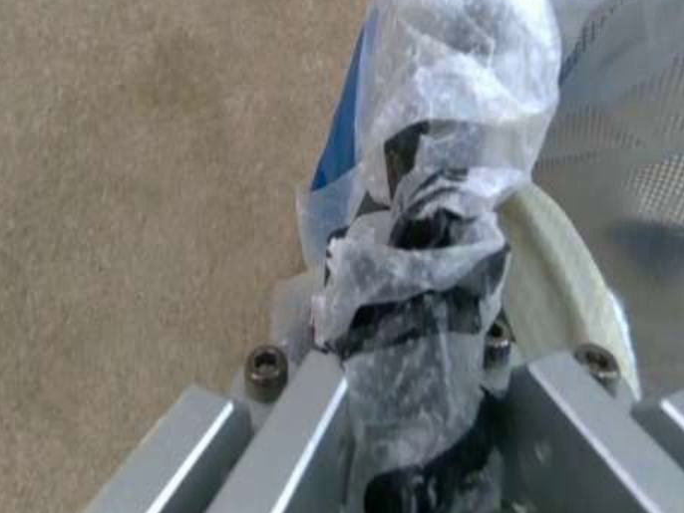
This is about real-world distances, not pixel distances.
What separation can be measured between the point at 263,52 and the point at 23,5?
0.192 m

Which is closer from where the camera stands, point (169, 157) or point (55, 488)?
point (55, 488)

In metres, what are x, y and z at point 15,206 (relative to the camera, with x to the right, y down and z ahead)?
(-0.235, -0.027, 0.352)

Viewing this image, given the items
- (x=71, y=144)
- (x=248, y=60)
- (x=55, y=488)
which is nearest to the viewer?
(x=55, y=488)

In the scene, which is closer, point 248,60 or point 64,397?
point 64,397

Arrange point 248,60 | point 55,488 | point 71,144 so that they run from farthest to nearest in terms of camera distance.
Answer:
point 248,60 > point 71,144 > point 55,488

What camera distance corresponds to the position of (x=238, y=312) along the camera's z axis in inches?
15.02

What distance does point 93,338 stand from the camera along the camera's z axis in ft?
1.146

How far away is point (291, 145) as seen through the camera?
419 mm

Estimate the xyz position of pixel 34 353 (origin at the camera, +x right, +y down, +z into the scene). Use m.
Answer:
(-0.210, 0.050, 0.338)

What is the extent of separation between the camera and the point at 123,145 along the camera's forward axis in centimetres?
38.1

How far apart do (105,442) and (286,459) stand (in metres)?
0.316

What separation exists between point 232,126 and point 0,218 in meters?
0.175

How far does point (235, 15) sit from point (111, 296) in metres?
0.211

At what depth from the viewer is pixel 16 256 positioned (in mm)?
347

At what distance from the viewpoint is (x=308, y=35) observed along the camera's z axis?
1.462 ft

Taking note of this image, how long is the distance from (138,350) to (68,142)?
0.132 metres

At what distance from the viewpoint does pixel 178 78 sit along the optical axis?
0.404 m

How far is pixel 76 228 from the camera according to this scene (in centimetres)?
36.0

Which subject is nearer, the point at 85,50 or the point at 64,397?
the point at 64,397

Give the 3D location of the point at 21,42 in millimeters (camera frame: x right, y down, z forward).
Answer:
(-251, -126, 378)

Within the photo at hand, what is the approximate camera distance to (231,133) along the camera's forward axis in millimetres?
407

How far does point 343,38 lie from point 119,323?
270 millimetres
